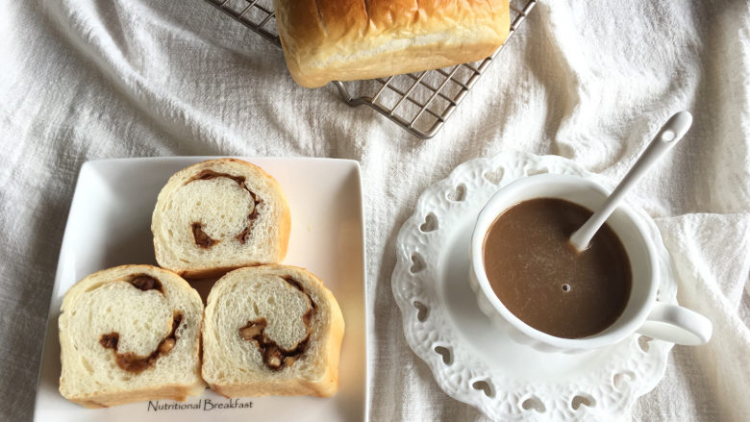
[request] For this image, is the white spoon seen at (634, 176) less than 60 centimetres away from the camera?
(A) Yes (B) No
[reply] (A)
[request] What is the distance between the camera and the white ceramic cup seen at (638, 259)?
(A) 77.7 centimetres (B) 41.3 centimetres
[reply] (B)
[request] Can you measure the spot at pixel (327, 322) to the bread slice seen at (131, 336)?
(A) 10.0 centimetres (B) 5.1 centimetres
[reply] (A)
[request] Check which of the bread slice seen at (131, 336) and the cup handle seen at (677, 325) is farther from the camera.
(A) the bread slice (B) the cup handle
[reply] (A)
[request] Tell me: the spot at pixel (573, 40) or the spot at pixel (327, 322), which is nearer the camera?
(A) the spot at pixel (573, 40) (B) the spot at pixel (327, 322)
[reply] (B)
